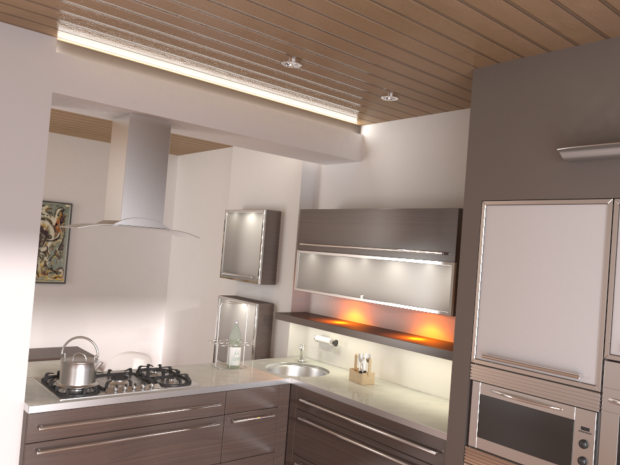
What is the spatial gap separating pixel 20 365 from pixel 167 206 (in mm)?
3753

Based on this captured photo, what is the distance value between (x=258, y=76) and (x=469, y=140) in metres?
1.23

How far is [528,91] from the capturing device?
8.43ft

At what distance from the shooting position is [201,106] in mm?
3372

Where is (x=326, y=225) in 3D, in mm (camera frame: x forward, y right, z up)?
(3984, 113, 47)

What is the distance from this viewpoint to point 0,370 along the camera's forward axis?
107 inches

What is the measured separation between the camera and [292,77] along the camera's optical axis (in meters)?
3.18

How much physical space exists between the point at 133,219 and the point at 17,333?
32.4 inches

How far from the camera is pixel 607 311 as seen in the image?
223 cm

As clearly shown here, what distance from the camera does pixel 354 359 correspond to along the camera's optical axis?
162 inches

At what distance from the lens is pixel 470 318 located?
2.70 metres

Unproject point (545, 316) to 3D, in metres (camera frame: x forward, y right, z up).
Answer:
(2.43, 1.01, -0.36)

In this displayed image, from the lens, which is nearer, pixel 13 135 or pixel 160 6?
pixel 160 6

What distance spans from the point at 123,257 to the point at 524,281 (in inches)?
183

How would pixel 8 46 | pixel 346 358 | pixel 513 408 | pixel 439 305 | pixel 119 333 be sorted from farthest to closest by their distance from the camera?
1. pixel 119 333
2. pixel 346 358
3. pixel 439 305
4. pixel 8 46
5. pixel 513 408

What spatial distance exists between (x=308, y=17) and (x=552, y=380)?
5.95 ft

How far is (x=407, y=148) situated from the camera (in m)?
3.88

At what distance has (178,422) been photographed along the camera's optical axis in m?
3.24

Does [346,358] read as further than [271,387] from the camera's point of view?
Yes

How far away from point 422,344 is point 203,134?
186 centimetres

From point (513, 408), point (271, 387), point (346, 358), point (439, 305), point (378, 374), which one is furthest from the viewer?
point (346, 358)

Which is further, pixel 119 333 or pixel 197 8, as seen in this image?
pixel 119 333

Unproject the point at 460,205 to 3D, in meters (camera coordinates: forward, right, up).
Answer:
(3.52, 0.93, 0.17)
